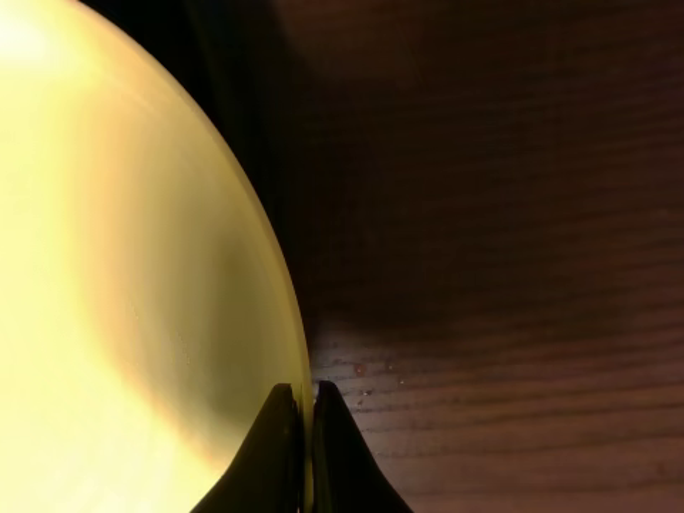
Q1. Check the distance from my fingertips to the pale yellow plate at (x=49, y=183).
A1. about 7.9 centimeters

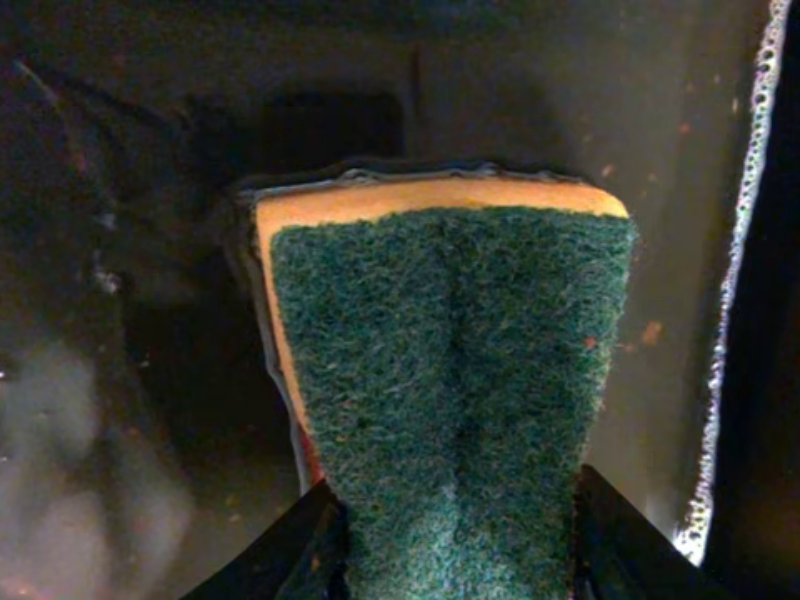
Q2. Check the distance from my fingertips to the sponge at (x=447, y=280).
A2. about 4.1 centimeters

